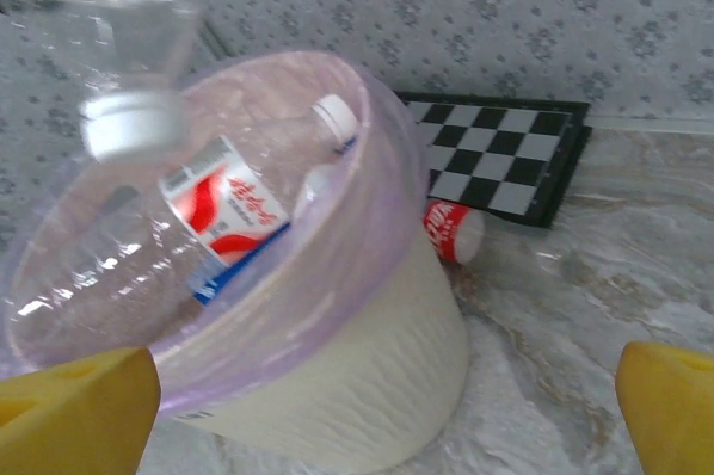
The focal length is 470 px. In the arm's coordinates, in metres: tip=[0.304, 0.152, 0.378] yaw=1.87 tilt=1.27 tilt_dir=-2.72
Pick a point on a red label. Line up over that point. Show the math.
Red label: pixel (444, 216)
Where the gripper would land: below the image
Gap right in the image ≈ -0.042 m
Gap up in the image ≈ 0.305 m
Image right, in the arm's axes = (cos(yaw), sin(yaw)) = (cos(1.87), sin(1.87)) = (-0.295, 0.956)
Image up, in the arm's axes = (-sin(yaw), cos(yaw)) = (-0.956, -0.295)
Move = gap right · image right + gap up · image up = -0.042 · (-0.295, 0.956) + 0.305 · (-0.956, -0.295) = (-0.279, -0.130) m
Goal = tip + move = (0.304, 0.152) + (-0.279, -0.130) = (0.025, 0.022) m
Distance to move = √((-0.279)² + (-0.130)²) = 0.308 m
Lined up already (within 0.02 m)? 0.308 ≥ 0.02, so no
